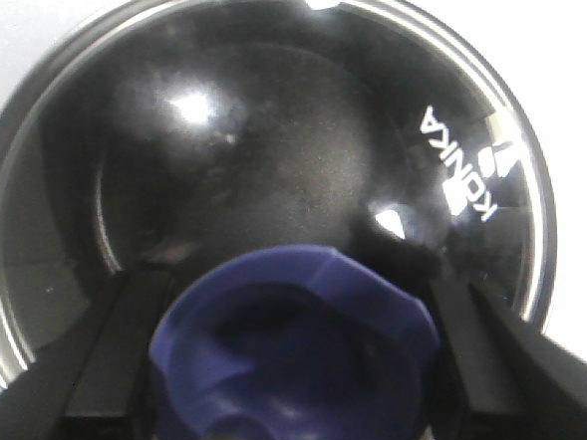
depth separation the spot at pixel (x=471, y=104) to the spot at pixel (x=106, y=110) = 2.8 centimeters.
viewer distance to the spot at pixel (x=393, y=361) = 9.5 centimeters.
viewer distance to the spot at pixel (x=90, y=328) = 9.0 centimeters.
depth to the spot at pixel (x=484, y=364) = 8.7 centimeters.
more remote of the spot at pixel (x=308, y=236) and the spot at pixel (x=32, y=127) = The spot at pixel (x=308, y=236).
